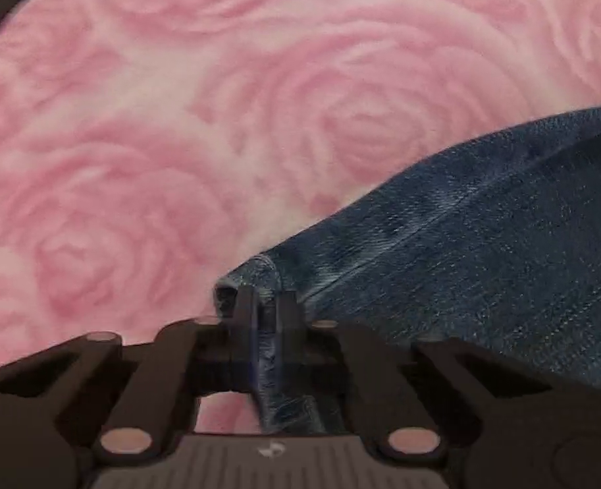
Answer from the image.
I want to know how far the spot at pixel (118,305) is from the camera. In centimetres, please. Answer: I'd estimate 18.3 cm.
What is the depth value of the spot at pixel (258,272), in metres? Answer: Somewhere near 0.161 m.
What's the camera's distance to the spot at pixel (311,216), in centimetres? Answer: 18.1 cm or so.
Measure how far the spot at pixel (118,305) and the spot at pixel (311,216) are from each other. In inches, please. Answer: Somewhere around 3.3 in.
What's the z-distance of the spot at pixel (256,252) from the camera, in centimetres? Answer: I'd say 18.1 cm.
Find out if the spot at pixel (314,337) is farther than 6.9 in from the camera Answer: no
